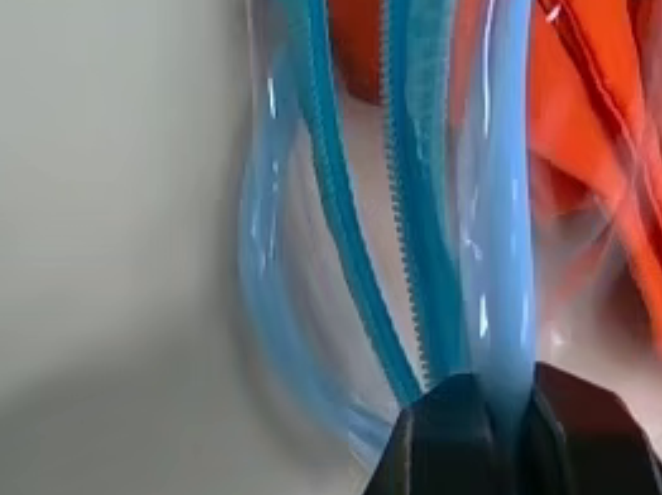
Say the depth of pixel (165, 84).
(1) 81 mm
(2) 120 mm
2
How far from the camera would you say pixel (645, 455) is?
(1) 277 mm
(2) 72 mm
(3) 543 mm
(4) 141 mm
2
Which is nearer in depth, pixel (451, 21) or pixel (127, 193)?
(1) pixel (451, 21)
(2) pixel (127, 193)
1
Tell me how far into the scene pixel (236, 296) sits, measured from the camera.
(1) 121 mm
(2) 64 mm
1
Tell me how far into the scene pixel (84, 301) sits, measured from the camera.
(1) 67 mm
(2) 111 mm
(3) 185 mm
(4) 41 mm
2
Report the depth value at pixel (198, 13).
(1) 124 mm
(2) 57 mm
1
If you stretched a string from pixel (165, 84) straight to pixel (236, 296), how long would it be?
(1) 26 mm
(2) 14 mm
1
